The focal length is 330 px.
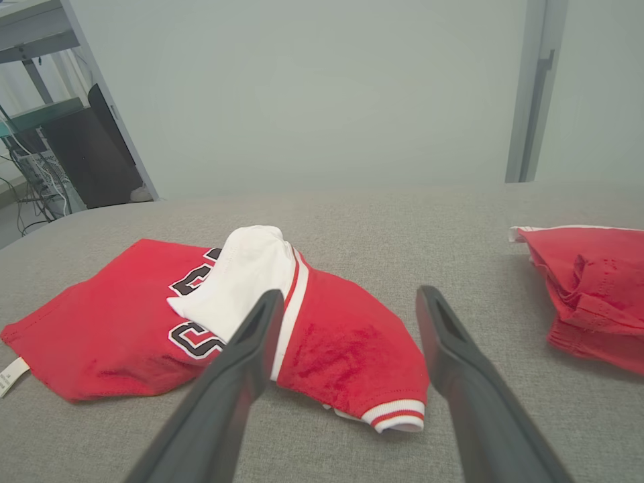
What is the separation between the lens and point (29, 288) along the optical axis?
413 millimetres

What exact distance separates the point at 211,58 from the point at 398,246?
2.238 feet

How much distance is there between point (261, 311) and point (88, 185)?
1.842 meters

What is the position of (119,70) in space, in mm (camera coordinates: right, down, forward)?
(-490, -413, 855)

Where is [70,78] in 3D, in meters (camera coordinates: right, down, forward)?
(-2.101, -1.356, 2.945)

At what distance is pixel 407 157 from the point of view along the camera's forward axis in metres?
0.781

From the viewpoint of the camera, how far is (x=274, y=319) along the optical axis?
94mm

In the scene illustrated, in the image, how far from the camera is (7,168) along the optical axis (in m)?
2.340

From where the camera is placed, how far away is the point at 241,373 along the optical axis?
7.4 cm

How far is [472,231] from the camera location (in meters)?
0.352

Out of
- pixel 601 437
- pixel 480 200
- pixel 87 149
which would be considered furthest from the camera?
pixel 87 149

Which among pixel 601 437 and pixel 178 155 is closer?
pixel 601 437

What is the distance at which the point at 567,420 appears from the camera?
0.178 m

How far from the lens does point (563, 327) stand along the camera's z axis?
19.7 centimetres

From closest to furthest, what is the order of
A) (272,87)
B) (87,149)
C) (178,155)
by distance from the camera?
(272,87)
(178,155)
(87,149)

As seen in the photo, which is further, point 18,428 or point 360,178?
point 360,178

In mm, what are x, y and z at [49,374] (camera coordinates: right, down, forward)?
(-228, 112, 278)

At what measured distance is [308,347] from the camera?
8.25 inches

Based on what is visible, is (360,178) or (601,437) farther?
(360,178)

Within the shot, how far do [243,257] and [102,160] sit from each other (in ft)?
5.797

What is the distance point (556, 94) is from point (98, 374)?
839 millimetres

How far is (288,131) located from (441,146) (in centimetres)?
36.0

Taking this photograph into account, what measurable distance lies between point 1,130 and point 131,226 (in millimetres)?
1191
